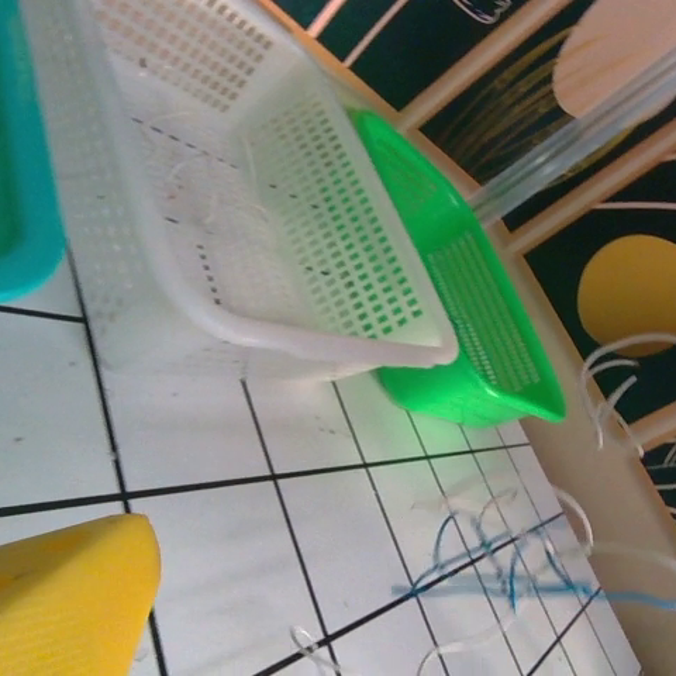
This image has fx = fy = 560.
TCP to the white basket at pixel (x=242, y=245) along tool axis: 367 millimetres
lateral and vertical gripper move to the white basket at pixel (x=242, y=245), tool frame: 149 millimetres left, 58 millimetres down
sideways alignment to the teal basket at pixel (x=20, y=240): 127 millimetres left
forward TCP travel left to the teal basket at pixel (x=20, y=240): 98 millimetres
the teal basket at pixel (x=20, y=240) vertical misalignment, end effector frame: 24 millimetres up
